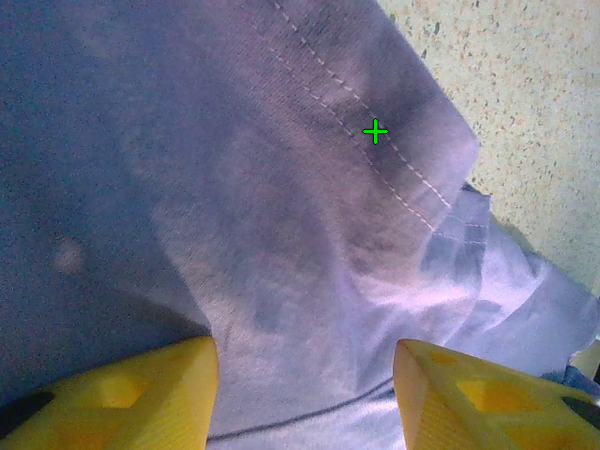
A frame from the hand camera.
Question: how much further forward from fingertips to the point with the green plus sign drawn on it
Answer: It's 0.049 metres.

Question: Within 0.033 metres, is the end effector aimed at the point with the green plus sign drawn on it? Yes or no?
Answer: no

